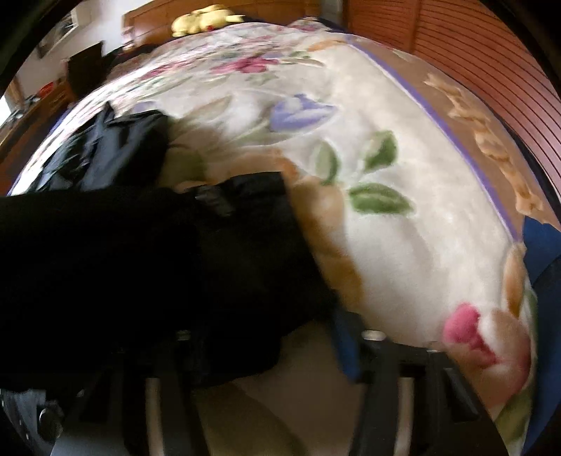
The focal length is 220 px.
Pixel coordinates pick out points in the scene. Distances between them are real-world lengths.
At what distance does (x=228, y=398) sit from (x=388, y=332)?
89mm

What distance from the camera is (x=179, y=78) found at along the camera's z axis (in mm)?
328

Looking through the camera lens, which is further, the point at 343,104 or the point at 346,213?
the point at 343,104

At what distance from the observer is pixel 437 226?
0.129 metres

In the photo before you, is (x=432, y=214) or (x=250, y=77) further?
(x=250, y=77)

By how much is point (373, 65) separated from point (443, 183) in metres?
0.257

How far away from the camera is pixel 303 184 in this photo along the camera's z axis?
0.150m

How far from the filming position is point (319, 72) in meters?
0.274

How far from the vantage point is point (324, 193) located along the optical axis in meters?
0.145

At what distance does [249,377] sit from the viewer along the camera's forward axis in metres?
0.091

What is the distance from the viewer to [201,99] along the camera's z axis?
25.0cm

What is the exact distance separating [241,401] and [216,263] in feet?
0.228

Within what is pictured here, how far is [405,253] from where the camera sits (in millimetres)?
122

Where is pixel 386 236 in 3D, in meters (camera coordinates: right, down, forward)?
(0.067, -0.002, 0.129)

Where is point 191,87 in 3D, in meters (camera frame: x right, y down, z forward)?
(-0.156, -0.261, 0.284)

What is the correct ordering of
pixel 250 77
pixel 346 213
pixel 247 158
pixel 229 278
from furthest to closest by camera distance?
pixel 250 77 > pixel 247 158 > pixel 346 213 > pixel 229 278

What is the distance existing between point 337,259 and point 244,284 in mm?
57

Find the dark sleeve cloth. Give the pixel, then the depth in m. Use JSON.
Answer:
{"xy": [217, 267], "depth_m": 0.088}
